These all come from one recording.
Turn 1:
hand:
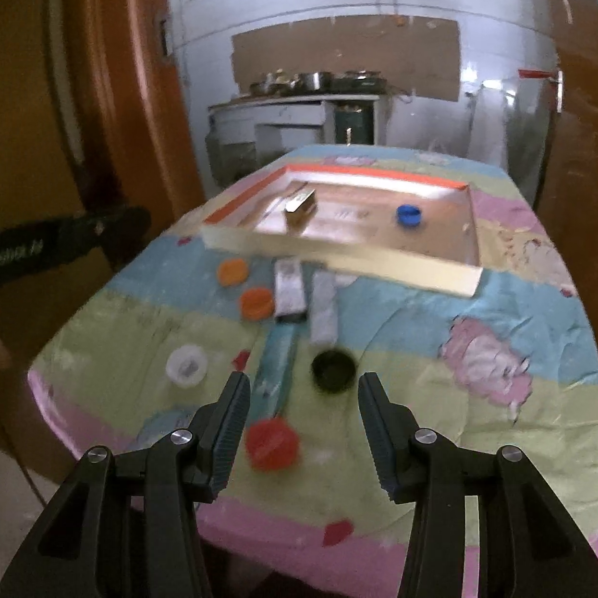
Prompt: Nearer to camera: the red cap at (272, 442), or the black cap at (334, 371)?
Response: The red cap

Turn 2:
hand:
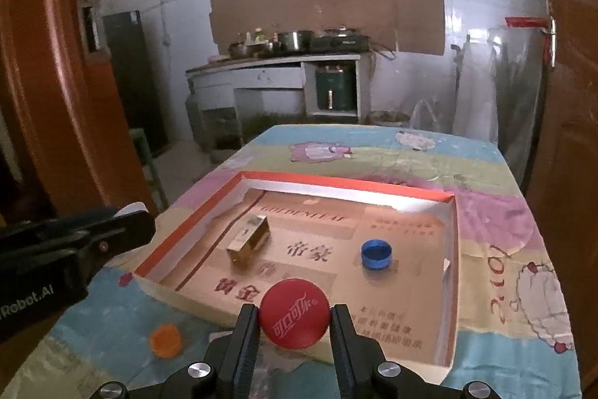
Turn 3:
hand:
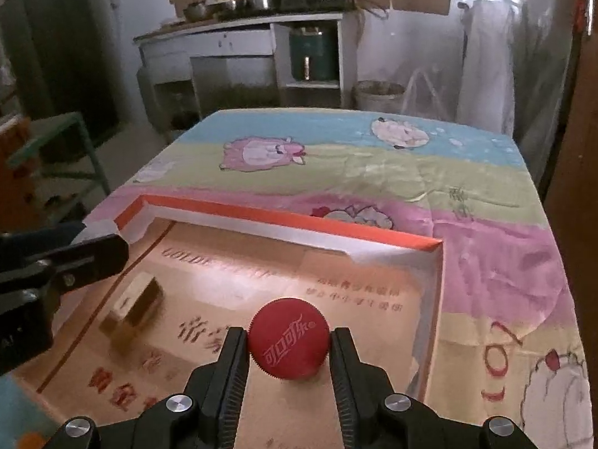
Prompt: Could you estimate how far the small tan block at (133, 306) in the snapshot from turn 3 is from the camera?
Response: 0.241 meters

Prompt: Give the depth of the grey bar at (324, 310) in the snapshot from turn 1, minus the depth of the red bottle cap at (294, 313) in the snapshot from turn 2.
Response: 0.104 meters

